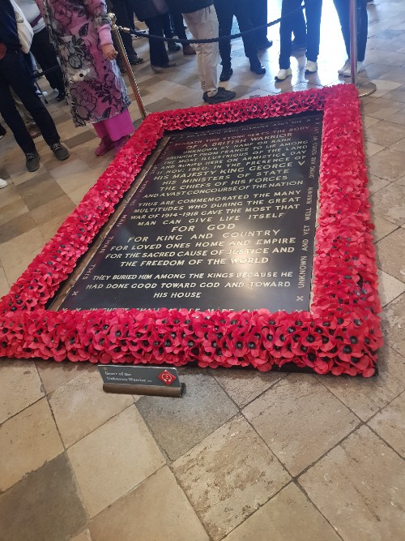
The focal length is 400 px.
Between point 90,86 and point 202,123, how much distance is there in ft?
3.92

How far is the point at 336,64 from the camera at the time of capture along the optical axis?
503cm

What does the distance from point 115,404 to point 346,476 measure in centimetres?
112

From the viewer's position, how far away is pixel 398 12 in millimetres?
6332

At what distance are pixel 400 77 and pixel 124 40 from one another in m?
4.93

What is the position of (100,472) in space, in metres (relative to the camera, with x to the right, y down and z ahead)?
(-0.45, 0.89, 1.76)

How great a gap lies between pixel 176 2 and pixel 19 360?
3839 millimetres

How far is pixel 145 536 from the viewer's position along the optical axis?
4.97 feet

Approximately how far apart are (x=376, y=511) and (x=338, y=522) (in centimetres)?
14

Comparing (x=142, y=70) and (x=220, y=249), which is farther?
(x=142, y=70)

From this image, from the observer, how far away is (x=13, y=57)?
159 inches

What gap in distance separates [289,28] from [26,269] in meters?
4.04

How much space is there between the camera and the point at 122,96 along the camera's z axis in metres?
4.03

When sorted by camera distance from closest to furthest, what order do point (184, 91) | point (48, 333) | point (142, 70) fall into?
point (48, 333) → point (184, 91) → point (142, 70)

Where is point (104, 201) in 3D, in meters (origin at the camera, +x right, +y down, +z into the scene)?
(-0.84, -0.59, 3.39)

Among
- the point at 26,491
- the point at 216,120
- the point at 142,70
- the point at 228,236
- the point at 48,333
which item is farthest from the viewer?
the point at 142,70

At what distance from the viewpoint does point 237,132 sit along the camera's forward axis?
406 centimetres

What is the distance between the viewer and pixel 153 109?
5.40 m

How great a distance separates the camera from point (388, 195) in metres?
2.79

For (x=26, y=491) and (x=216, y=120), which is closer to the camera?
(x=26, y=491)

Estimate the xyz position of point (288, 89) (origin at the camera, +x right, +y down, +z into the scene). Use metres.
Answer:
(1.04, -2.17, 4.75)

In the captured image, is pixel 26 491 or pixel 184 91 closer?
pixel 26 491

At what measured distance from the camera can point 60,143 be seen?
15.9 ft
